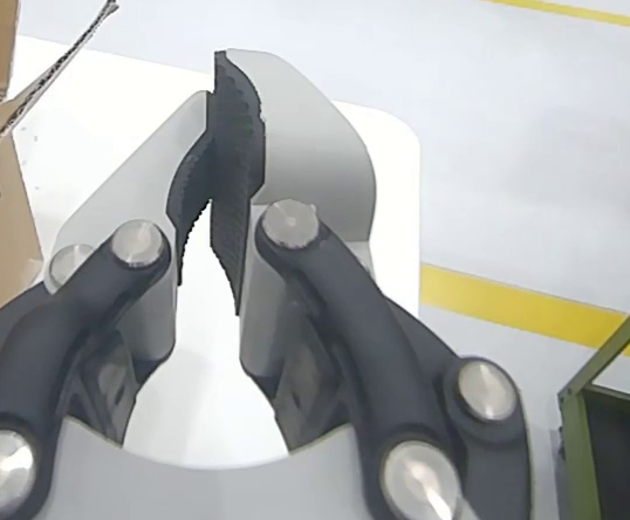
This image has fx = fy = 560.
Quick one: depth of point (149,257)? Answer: 8.5 cm
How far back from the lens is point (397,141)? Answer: 56.3 cm
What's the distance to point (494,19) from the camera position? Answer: 197.0 cm
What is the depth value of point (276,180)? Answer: 10.7 cm
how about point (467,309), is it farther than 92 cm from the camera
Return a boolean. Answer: True
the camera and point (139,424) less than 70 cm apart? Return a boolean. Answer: True
